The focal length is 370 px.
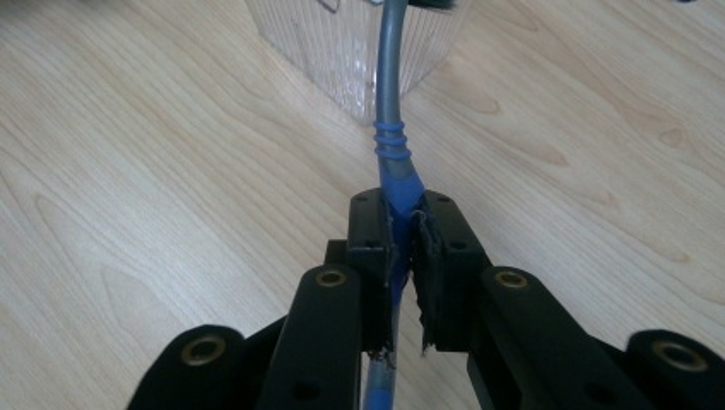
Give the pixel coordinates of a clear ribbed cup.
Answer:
[359,52]

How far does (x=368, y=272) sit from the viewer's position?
78mm

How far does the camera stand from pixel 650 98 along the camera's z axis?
23.1 cm

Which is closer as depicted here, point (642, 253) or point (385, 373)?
point (385, 373)

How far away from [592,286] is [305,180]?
0.170 meters

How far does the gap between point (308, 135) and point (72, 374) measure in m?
0.174

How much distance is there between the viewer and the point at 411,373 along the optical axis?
0.191 m

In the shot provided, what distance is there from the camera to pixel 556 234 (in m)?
0.209

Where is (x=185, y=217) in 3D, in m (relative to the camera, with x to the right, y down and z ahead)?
(-0.098, 0.007, 0.206)

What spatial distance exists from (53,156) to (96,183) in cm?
3.2

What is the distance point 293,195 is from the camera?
8.28 inches

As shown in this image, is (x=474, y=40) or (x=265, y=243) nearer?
(x=265, y=243)

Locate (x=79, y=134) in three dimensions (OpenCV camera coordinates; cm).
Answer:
(-16.6, -4.1, 21.6)

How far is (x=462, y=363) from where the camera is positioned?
0.631 feet

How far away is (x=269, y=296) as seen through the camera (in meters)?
0.198

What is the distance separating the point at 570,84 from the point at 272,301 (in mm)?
221

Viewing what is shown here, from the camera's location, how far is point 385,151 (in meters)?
0.094

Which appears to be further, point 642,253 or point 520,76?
point 520,76

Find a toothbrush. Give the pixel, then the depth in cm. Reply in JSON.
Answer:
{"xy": [390, 149], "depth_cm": 9.3}
